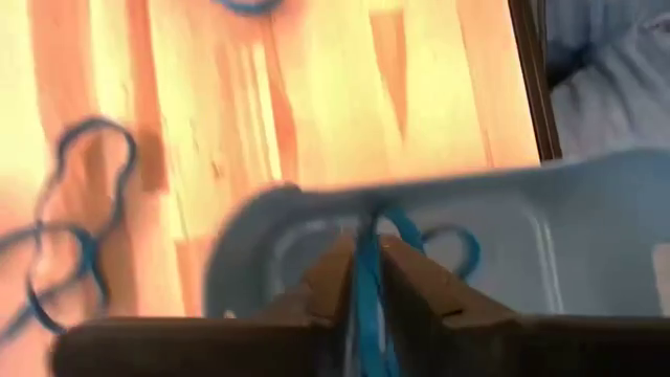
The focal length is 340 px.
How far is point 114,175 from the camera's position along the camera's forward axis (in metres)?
0.257

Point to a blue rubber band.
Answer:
[365,283]

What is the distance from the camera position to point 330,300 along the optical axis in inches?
2.50

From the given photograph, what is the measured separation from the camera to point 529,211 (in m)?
0.291

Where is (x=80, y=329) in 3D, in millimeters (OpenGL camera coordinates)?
(-27, -14, -35)

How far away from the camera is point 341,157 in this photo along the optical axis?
0.920 ft

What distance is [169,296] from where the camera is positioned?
25.6 cm

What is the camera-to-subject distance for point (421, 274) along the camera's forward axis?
0.247 feet

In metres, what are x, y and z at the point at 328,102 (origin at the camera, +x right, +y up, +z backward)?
(-0.007, 0.074, -0.283)

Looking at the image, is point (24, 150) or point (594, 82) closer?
point (24, 150)

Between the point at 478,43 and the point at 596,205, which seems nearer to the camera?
the point at 596,205

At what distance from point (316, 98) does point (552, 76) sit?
16.42 inches

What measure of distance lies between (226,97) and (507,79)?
24.6 centimetres

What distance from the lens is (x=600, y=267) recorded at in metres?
0.254

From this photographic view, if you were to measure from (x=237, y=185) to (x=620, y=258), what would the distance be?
287 mm

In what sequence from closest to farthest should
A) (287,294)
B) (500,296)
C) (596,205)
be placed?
(287,294), (596,205), (500,296)

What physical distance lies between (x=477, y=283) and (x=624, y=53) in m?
0.390

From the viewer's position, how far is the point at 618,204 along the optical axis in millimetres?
226
